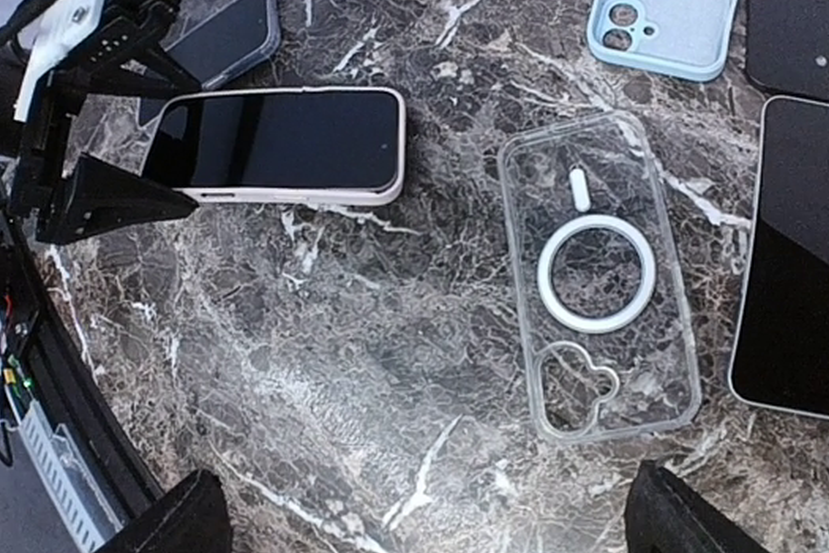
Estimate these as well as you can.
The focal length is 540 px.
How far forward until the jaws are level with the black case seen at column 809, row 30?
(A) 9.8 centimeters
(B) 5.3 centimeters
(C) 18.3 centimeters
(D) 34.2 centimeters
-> C
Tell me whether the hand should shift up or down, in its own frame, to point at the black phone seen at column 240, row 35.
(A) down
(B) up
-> B
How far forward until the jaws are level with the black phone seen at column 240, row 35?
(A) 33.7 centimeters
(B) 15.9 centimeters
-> A
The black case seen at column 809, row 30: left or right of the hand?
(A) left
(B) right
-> B
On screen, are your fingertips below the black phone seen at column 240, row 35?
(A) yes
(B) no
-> A
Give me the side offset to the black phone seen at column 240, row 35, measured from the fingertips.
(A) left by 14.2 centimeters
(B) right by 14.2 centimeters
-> A
